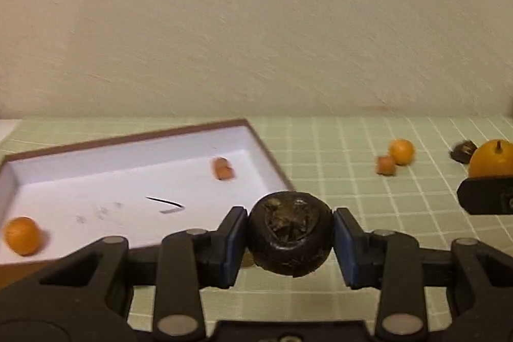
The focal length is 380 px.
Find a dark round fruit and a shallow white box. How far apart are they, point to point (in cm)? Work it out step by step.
Dark round fruit: at (290, 230), depth ≈ 13.5 cm
Shallow white box: at (83, 193), depth ≈ 39.7 cm
Offset in the image plane ≈ 25.0 cm
Depth offset = 39.7 − 13.5 = 26.2 cm
Total distance = √(offset in the image plane² + depth offset²) = √(25.0² + 26.2²) = 36.2 cm
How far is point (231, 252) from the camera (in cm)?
11.1
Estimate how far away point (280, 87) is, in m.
0.61
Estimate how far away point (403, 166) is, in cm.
46.8
